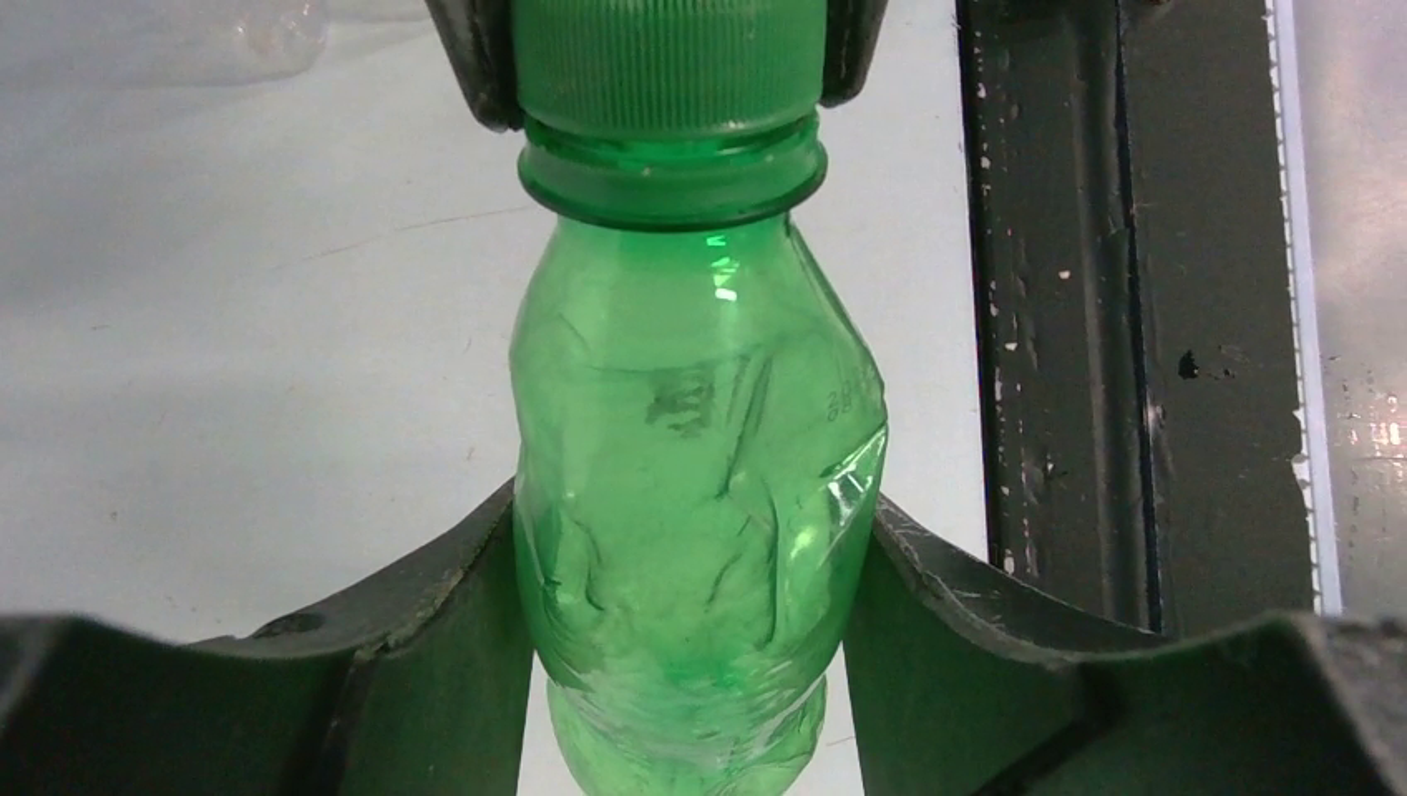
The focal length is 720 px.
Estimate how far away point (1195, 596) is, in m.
0.29
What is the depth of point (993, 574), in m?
0.09
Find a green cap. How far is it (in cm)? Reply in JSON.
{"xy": [672, 68], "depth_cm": 5.9}
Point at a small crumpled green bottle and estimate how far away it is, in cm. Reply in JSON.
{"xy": [697, 499], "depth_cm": 8.4}
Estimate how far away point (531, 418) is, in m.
0.09
